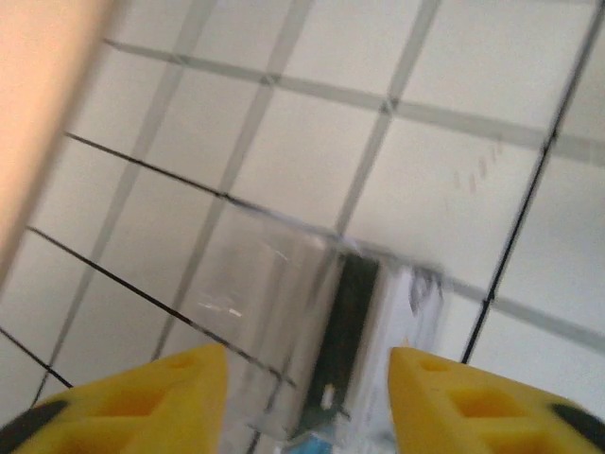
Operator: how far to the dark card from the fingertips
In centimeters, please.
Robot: 9.4 centimetres
